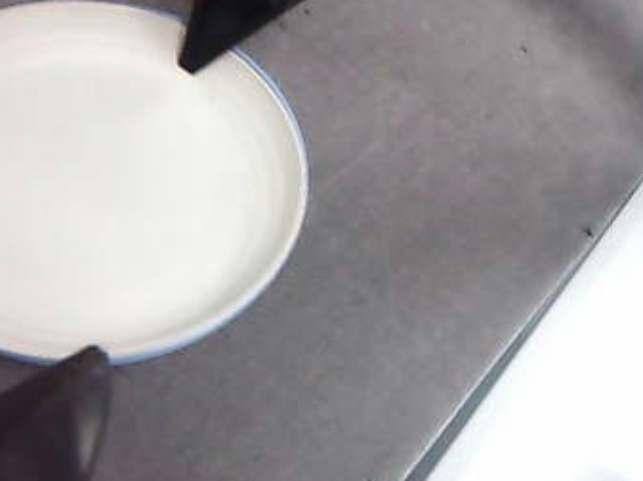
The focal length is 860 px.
the white plate seen at [62, 193] lateral position vs fingertips ... Left by 20.1 cm.
remaining end effector advance to the white plate seen at [62, 193] ... 32.6 cm.
